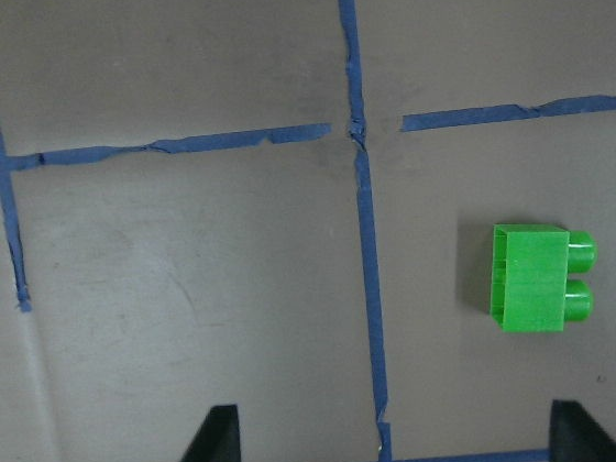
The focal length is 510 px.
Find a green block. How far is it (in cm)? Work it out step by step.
Pixel: (534, 296)
Endpoints: (541, 331), (546, 226)
Size in the image = √((546 - 541)² + (331 - 226)²) = 105 px
Actual size ≈ 6.5 cm
Distance from the camera = focal length × actual size / size in the image = 510 × 6.5 / 105 = 31.6 cm
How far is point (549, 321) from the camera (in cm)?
31.5
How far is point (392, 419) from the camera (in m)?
0.363
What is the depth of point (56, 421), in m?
0.370
